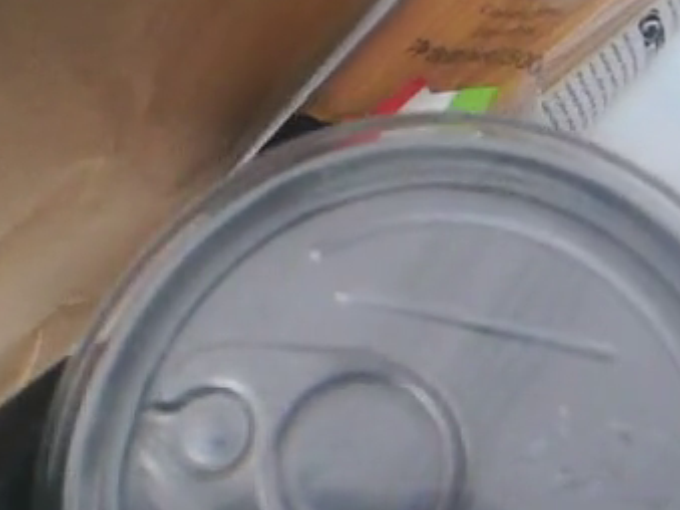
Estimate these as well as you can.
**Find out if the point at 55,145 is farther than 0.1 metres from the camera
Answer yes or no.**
yes

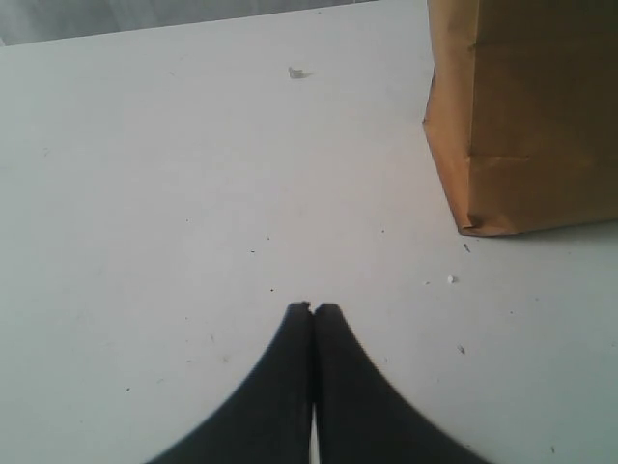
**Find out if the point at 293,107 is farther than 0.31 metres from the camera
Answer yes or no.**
yes

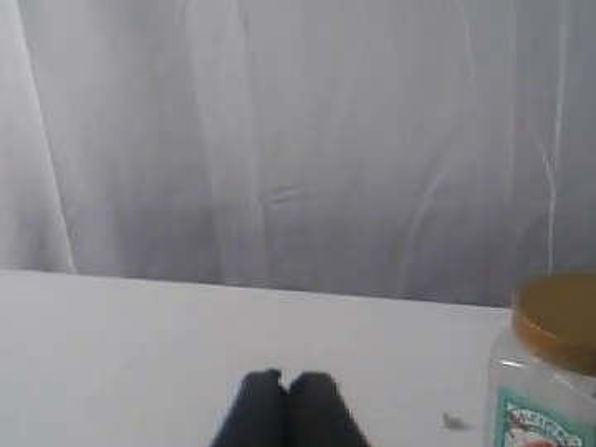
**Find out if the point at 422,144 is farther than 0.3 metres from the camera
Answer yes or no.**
yes

